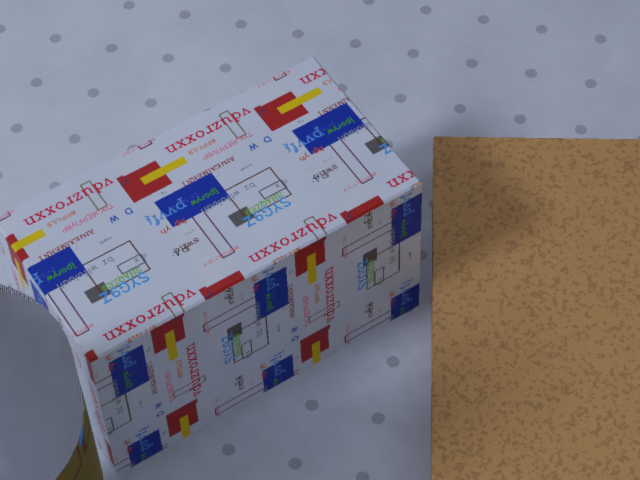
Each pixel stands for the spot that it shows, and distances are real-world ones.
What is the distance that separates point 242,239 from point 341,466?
9.5 cm

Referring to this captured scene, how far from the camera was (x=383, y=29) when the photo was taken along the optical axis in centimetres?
79.8

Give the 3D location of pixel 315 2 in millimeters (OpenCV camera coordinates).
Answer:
(-2, -100, 807)

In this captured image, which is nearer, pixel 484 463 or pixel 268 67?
pixel 484 463

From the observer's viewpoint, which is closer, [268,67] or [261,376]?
[261,376]

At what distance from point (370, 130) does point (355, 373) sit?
9.3cm

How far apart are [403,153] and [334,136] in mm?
97

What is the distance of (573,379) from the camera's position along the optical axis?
67.2 centimetres

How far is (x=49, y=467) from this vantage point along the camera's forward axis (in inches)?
21.06

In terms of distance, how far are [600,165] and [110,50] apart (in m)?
0.212

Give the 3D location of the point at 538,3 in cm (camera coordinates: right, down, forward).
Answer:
(9.2, -10.0, 80.4)

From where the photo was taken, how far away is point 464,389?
67.1 centimetres

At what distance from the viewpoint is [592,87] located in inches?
30.57

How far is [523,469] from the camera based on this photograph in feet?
2.140

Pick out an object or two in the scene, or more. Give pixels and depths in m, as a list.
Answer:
- box [221, 257]: 0.638 m

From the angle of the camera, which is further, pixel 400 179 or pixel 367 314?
pixel 367 314

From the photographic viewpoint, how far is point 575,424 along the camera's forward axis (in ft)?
2.172

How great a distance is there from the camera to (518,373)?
67.4 centimetres
